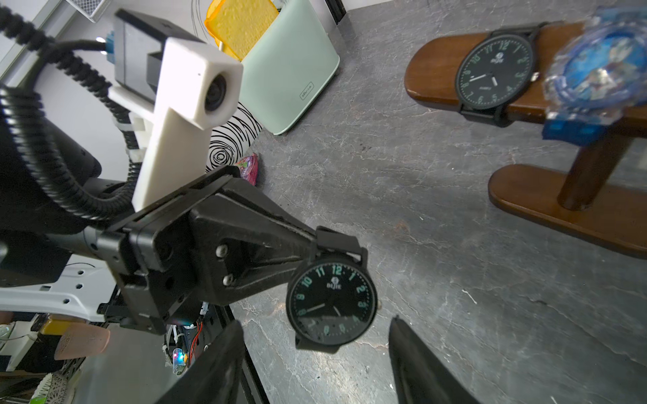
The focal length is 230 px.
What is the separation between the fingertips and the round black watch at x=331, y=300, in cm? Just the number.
1.3
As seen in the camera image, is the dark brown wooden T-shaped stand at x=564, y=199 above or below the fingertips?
above
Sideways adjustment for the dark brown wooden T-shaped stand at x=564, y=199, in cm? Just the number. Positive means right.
21.1
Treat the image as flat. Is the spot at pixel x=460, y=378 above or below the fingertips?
below
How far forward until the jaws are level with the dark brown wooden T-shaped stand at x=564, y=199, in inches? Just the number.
4.4
